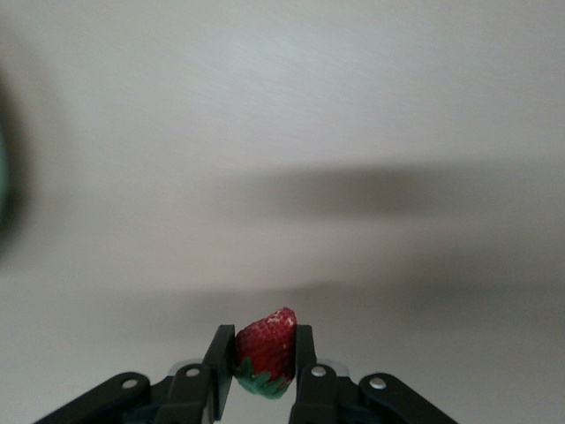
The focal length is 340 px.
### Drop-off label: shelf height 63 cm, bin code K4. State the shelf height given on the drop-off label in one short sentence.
The label gives a shelf height of 63 cm.

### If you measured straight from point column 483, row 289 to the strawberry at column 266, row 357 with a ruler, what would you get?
5.3 inches

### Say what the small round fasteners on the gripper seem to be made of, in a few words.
Shiny metal, probably steel.

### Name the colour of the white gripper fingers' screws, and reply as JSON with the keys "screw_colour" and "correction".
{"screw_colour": "silver", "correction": "The gripper fingers are black, not white."}

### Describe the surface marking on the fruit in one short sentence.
Its skin is dotted with small seeds.

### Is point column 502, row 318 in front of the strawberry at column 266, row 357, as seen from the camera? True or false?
false

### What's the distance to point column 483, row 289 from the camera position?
7.7 inches

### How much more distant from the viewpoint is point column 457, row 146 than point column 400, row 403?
3.2 inches

